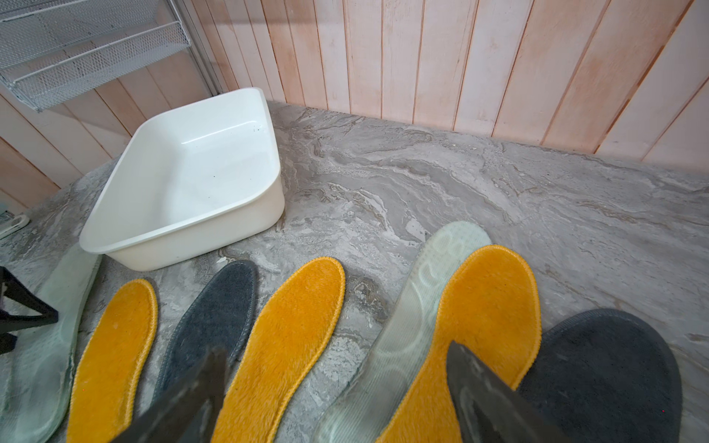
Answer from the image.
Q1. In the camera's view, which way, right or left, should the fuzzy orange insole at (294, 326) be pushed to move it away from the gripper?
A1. left

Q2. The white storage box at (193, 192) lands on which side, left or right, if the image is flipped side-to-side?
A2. right

